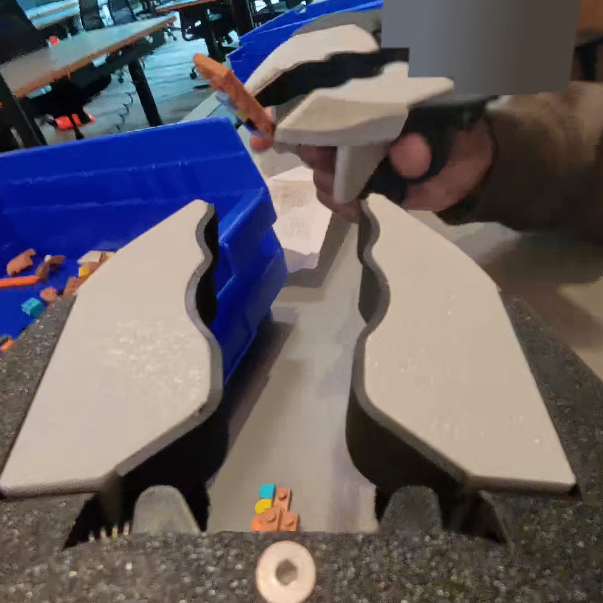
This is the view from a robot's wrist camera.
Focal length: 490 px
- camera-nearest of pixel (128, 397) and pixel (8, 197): pixel (128, 397)
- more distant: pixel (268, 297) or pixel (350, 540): pixel (268, 297)
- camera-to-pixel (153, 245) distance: 105 mm
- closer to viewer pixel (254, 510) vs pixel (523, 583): pixel (523, 583)
